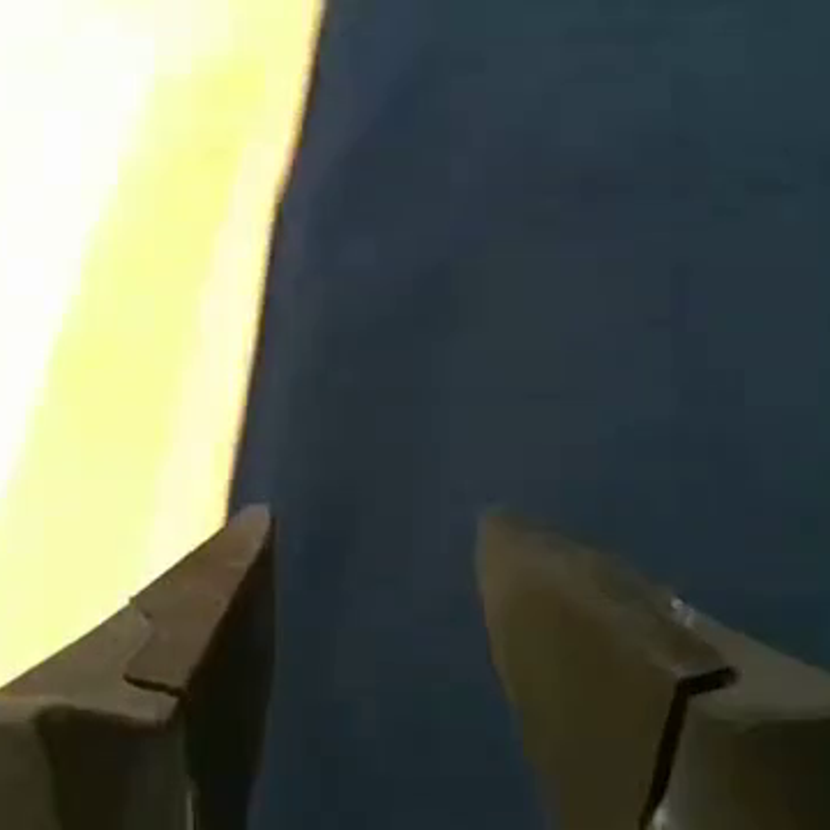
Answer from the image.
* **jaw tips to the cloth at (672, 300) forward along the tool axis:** 9.4 centimeters
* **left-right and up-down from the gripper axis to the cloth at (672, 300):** 8.3 centimeters right, 2.0 centimeters up
